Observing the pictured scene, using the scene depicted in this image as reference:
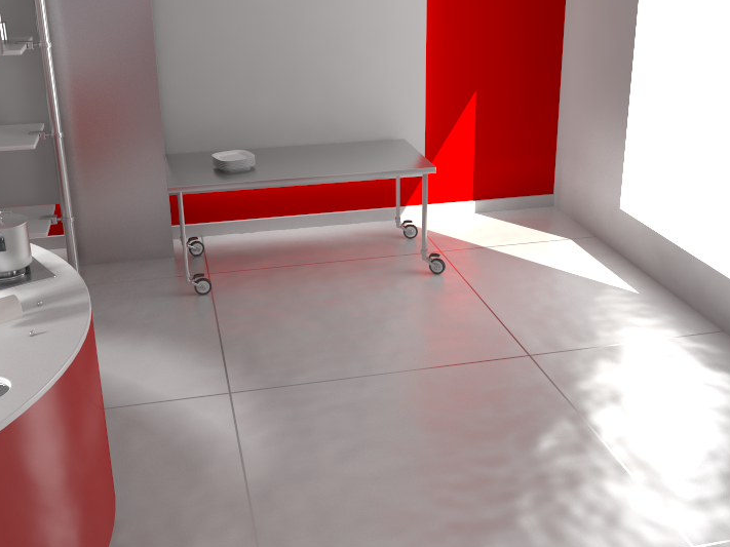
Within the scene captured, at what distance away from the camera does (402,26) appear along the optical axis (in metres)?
5.75

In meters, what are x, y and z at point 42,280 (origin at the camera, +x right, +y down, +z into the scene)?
(-1.16, 0.02, 3.30)

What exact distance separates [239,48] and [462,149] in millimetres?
1796

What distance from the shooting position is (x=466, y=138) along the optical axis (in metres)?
6.45

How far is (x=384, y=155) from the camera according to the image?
560 cm

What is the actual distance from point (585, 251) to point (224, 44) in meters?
2.65

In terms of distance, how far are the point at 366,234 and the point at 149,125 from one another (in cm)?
163

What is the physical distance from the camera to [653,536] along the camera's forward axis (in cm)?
331

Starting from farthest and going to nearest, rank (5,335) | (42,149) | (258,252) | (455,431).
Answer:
(258,252)
(42,149)
(455,431)
(5,335)

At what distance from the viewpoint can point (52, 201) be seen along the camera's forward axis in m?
5.67

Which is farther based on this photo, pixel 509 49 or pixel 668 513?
pixel 509 49

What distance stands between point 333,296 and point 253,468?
5.68ft

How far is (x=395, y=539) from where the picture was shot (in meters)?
3.32

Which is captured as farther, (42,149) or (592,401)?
(42,149)

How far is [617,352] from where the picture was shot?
4620 millimetres

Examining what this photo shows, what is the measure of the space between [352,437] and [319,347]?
865 millimetres

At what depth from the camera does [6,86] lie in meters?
5.36

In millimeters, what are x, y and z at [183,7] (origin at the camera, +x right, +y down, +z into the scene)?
(-1087, -1592, 5413)

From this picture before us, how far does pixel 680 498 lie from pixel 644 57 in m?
2.94

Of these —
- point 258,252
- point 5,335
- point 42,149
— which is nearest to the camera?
point 5,335

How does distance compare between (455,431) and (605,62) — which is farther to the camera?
(605,62)

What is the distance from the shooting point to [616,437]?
3.90 metres

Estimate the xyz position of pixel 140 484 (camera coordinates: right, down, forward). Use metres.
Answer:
(-0.89, 0.83, 3.65)
